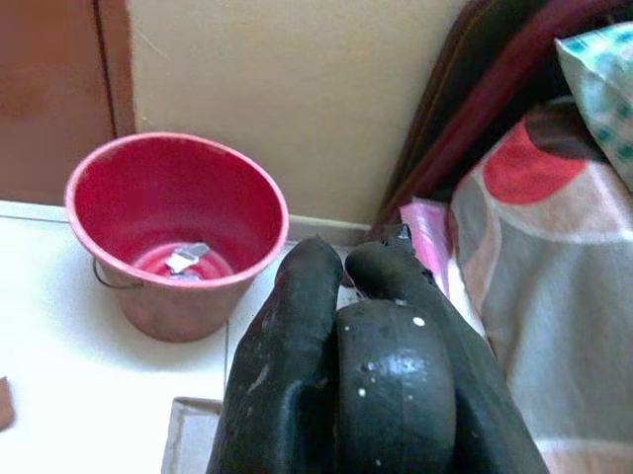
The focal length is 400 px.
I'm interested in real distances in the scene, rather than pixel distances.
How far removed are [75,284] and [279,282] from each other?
771 mm

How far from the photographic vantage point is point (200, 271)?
796mm

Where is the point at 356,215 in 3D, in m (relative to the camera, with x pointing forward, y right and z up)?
(0.862, 0.083, 0.034)

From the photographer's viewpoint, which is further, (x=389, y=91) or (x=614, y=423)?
(x=389, y=91)

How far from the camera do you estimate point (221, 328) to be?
2.418 ft

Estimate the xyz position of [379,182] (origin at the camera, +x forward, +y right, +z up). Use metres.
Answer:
(0.781, 0.120, 0.096)

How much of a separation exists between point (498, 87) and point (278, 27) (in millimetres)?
292

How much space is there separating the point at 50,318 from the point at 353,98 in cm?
62.1

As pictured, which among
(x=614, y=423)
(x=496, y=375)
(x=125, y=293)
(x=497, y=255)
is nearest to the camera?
(x=496, y=375)

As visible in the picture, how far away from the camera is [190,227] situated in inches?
30.57

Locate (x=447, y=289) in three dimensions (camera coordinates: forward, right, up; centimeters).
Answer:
(54.3, 17.6, -7.9)

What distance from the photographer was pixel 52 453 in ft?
1.885

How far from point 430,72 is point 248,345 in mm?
608

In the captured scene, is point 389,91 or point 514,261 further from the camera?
point 389,91

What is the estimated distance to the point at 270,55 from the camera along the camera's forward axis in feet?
1.840

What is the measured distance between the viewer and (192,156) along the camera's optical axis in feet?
2.144

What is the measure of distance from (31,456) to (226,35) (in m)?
0.648

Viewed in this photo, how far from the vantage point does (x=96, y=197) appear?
592mm

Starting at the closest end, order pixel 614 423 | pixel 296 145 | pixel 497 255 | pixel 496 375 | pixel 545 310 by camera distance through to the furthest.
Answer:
pixel 496 375 → pixel 614 423 → pixel 545 310 → pixel 497 255 → pixel 296 145

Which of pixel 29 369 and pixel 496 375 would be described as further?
pixel 29 369

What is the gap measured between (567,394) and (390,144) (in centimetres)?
45.7

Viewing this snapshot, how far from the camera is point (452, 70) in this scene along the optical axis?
0.545 m

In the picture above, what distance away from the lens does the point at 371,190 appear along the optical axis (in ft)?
2.620
